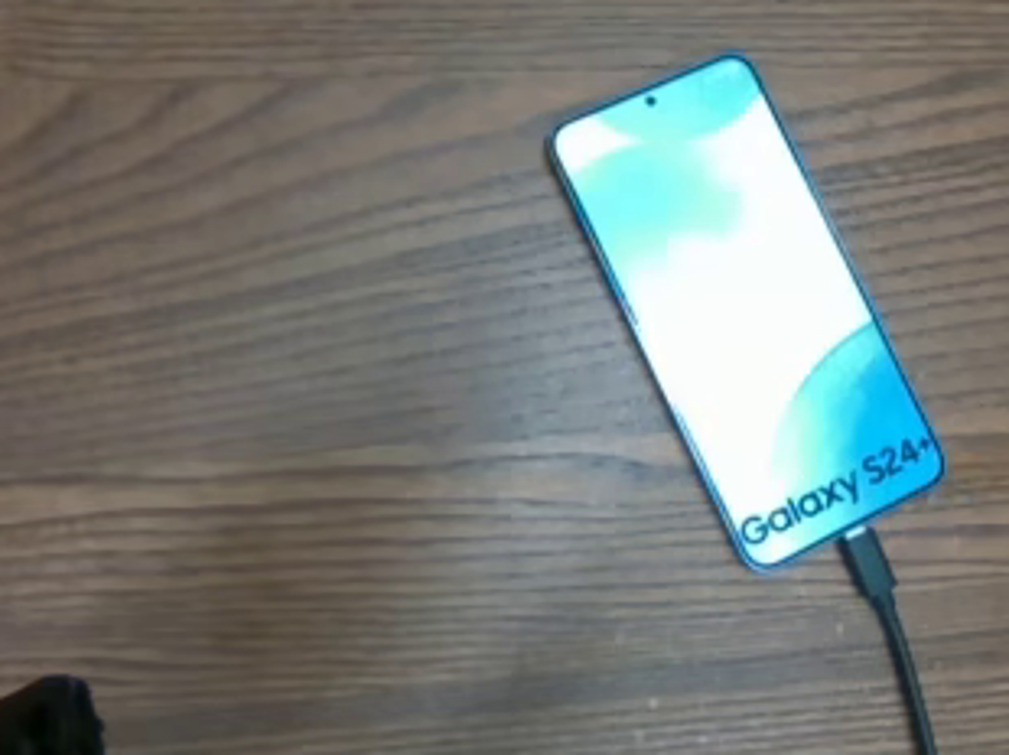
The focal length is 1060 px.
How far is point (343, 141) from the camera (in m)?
0.339
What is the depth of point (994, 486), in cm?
35.6
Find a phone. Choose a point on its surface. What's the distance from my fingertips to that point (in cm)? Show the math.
Where the fingertips would meet: pixel (607, 738), depth: about 9.5 cm
Phone: pixel (740, 297), depth: about 34.2 cm
Ahead = object depth - fingertip depth = 34.2 - 9.5 = 24.7 cm
Right of the fingertips: about 4.1 cm
Down from the fingertips: about -5.5 cm
Distance = sqrt(ahead^2 + right^2 + down^2) = sqrt(24.7^2 + 4.1^2 + (-5.5)^2) = 25.6 cm
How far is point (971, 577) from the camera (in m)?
0.351
